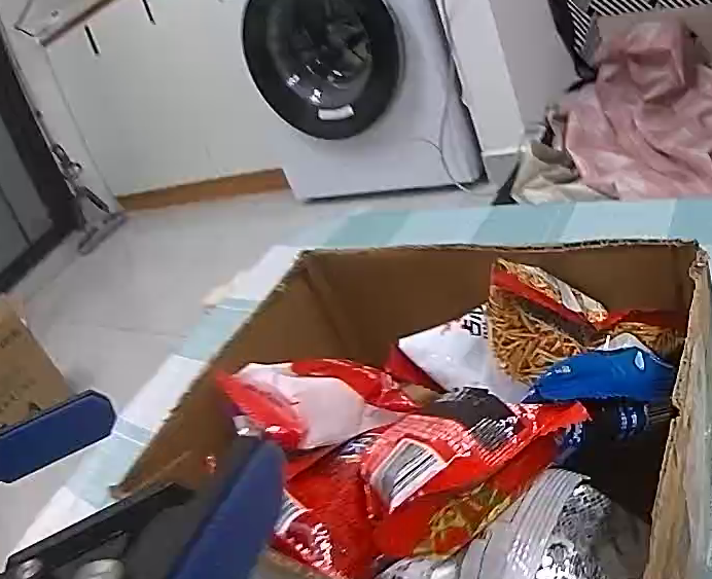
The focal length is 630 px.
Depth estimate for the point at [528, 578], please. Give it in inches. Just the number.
6.8
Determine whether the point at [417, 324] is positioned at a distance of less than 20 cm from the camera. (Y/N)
N
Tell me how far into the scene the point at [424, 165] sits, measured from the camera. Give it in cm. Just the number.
197.0
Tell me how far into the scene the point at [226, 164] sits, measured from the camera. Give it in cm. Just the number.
250.3
